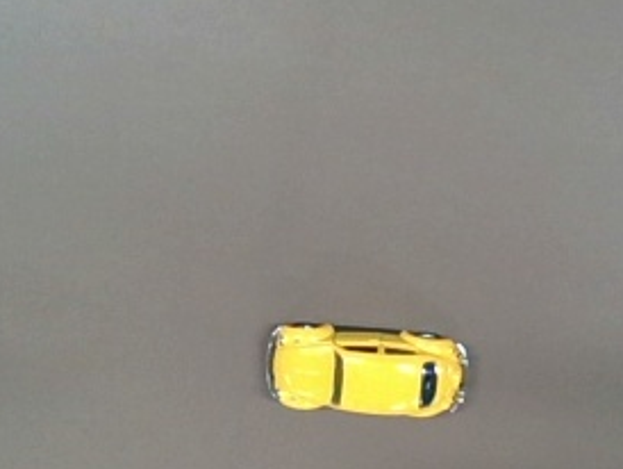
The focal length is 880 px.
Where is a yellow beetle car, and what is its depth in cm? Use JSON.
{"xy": [369, 372], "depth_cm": 47.4}
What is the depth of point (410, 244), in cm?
49.5
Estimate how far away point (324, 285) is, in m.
0.50
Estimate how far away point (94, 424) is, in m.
0.52
